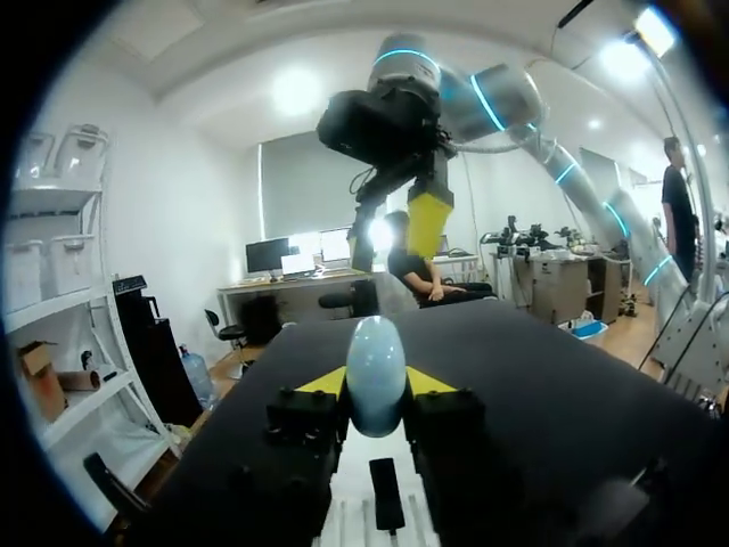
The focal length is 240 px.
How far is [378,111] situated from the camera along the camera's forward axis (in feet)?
0.55

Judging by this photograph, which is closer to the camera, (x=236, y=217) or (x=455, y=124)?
(x=455, y=124)

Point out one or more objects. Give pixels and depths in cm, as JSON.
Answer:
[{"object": "case", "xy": [376, 376], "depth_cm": 8.2}]

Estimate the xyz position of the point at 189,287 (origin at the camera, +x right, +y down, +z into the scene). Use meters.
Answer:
(-1.643, 0.079, 1.657)

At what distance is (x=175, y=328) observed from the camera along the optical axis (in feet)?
4.63

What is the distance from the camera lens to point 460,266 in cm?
259.3

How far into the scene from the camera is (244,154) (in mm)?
2594

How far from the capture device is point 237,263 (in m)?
2.49

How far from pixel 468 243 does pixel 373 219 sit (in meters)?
2.80

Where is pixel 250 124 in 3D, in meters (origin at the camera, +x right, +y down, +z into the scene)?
(-1.393, -1.714, 1.993)

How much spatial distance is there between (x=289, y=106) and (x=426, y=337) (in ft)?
8.34

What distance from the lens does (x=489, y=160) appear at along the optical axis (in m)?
2.60

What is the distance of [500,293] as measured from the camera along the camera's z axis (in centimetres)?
238.9

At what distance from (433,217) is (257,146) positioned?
11.117 feet

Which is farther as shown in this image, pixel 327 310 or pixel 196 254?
pixel 327 310

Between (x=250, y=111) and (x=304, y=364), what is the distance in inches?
100.10

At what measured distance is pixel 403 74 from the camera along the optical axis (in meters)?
0.18

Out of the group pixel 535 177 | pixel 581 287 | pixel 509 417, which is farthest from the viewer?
pixel 535 177
